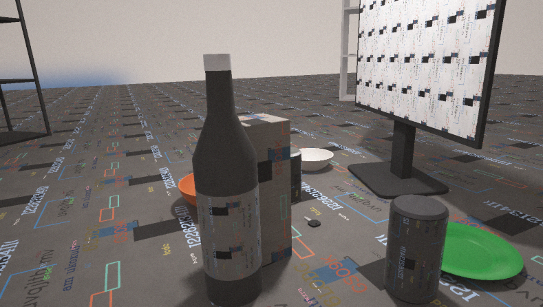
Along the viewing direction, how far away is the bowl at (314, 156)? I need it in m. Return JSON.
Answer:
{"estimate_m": 0.933}
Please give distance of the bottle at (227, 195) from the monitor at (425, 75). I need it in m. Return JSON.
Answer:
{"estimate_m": 0.487}
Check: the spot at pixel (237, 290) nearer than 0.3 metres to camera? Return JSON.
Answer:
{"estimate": false}
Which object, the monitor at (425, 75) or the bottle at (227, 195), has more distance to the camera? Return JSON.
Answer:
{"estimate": "monitor"}
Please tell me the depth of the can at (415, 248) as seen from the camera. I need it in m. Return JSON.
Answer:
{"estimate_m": 0.367}
